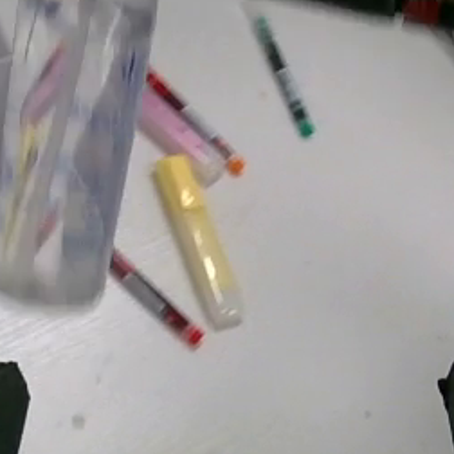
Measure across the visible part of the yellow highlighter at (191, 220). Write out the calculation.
Actual size ≈ 12.0 cm
Opposite edges: (167, 157), (231, 325)
Size in pixels = √((231 - 167)² + (325 - 157)²) = 180 px
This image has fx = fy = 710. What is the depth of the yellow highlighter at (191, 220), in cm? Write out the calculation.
Distance from the camera = focal length · actual size / size in pixels = 710 · 12.0 / 180 = 47.3 cm
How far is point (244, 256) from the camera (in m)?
0.47
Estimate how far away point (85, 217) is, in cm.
17.2
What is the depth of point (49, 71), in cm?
15.7
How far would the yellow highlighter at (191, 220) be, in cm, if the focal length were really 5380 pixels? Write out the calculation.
Distance from the camera = focal length · actual size / size in pixels = 5380 · 12.0 / 180 = 358.7 cm
